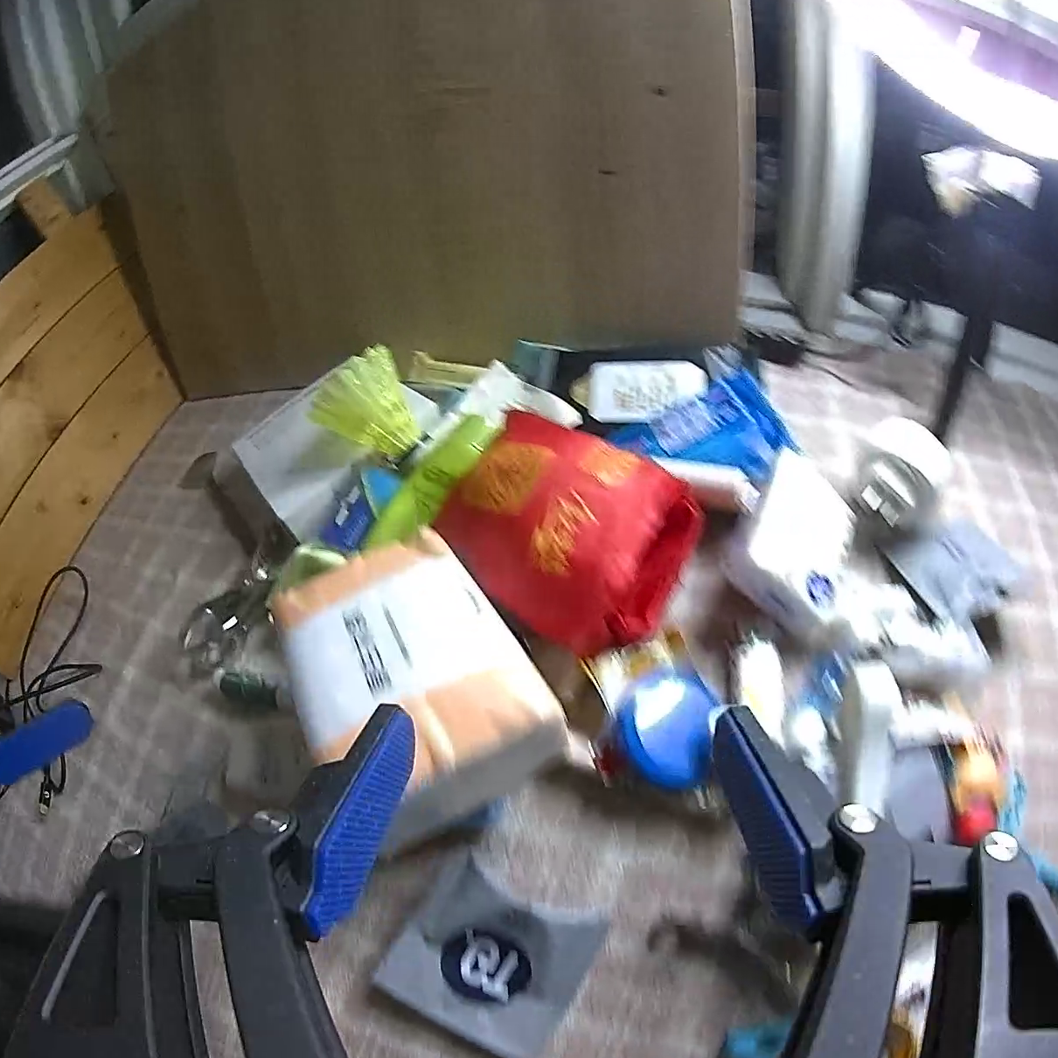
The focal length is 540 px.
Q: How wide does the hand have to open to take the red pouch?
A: ~109 mm.
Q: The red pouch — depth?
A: ~226 mm.
